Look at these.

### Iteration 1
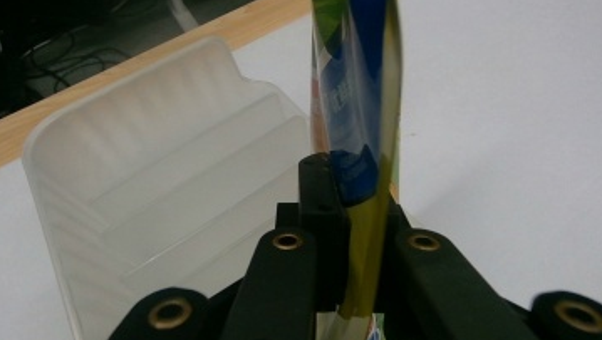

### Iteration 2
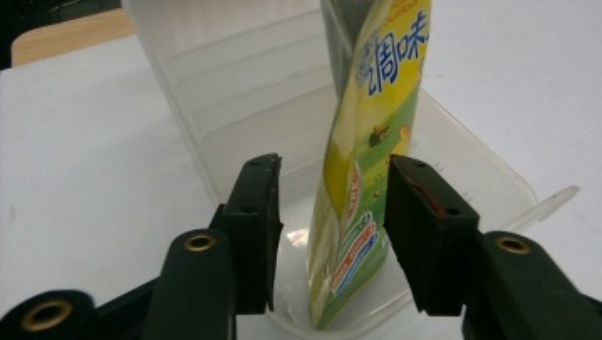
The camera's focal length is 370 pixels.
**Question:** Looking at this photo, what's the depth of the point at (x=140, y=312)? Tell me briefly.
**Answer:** Approximately 67 mm.

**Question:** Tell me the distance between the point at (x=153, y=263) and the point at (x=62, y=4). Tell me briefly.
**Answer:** Straight line: 1856 mm.

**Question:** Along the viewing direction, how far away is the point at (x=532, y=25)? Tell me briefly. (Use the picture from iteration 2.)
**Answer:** It's about 350 mm away.

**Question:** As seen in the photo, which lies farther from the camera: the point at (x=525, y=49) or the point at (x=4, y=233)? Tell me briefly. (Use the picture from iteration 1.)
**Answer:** The point at (x=525, y=49), by depth.

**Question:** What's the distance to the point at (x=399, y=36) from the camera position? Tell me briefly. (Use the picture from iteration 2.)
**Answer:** Depth: 132 mm.

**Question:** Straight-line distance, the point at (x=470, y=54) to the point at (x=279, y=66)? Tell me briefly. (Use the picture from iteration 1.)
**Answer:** Approximately 168 mm.

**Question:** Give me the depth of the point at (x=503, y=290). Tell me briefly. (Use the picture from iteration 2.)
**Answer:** I'd say 60 mm.

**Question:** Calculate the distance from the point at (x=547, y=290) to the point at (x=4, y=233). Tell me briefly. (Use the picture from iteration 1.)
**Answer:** Roughly 365 mm in a straight line.

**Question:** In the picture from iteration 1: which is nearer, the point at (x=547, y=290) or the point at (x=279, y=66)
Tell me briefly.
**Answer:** The point at (x=547, y=290) is closest.

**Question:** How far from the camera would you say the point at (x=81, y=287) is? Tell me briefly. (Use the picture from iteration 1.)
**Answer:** I'd estimate 147 mm.

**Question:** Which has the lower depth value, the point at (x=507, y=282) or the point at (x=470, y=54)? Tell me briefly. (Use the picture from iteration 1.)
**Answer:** That would be the point at (x=507, y=282).

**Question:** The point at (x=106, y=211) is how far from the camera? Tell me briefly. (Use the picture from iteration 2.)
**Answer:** Roughly 235 mm.

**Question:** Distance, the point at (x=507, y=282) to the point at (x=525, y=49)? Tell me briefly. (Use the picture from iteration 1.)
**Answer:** About 210 mm apart.

